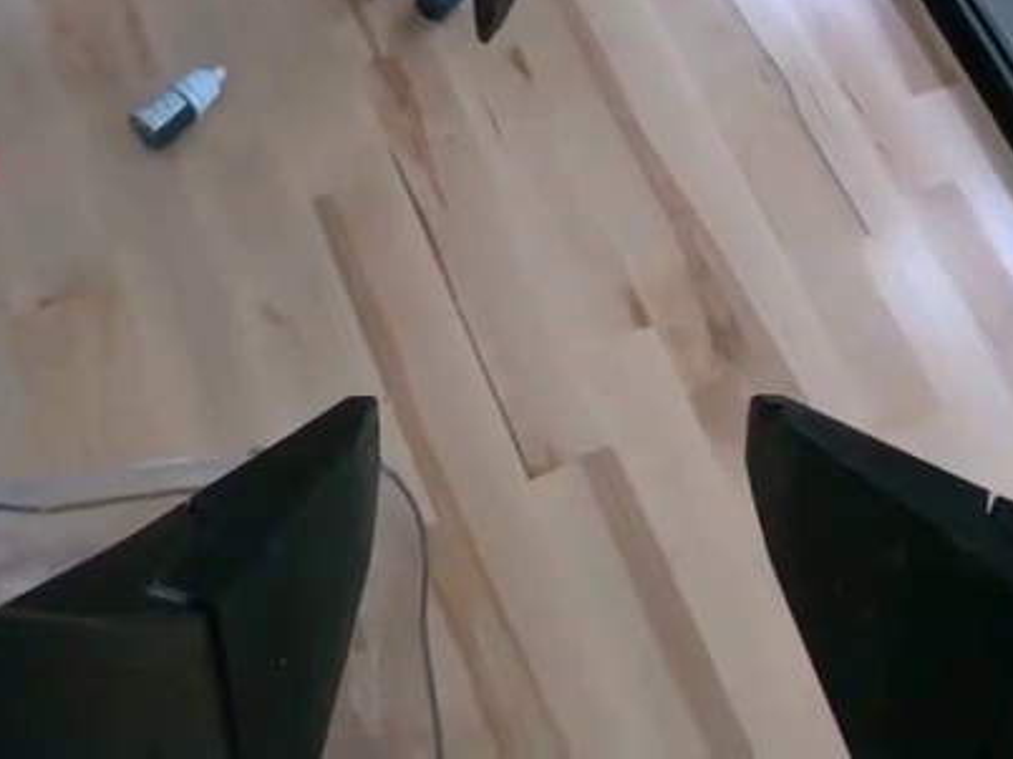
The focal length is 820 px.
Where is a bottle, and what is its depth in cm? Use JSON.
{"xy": [170, 114], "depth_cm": 35.8}
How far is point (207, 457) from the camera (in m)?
0.33
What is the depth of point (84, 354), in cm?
33.4
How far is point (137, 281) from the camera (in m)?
0.35
